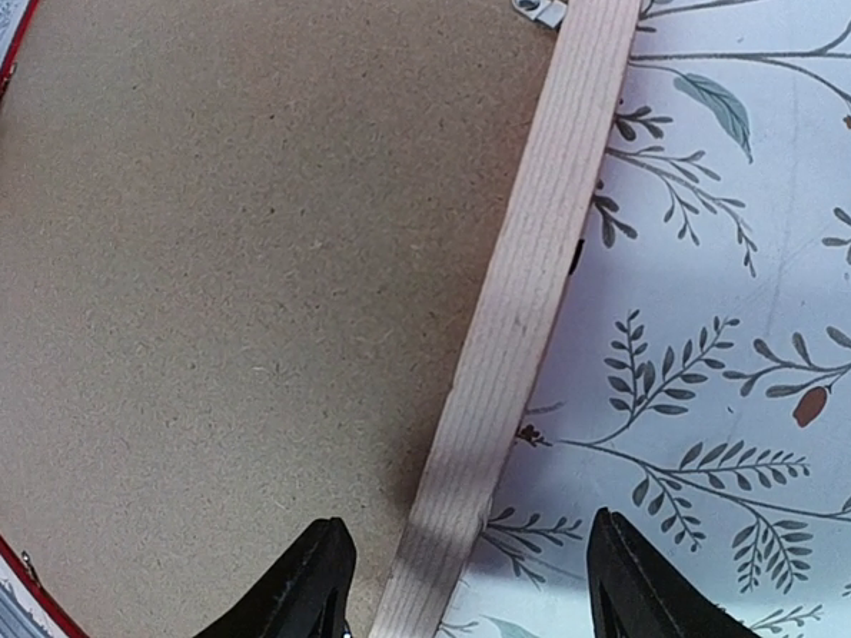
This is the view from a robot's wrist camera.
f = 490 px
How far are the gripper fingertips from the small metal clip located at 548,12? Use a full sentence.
The Euclidean distance from the gripper fingertips to the small metal clip located at 548,12 is 12.8 cm.

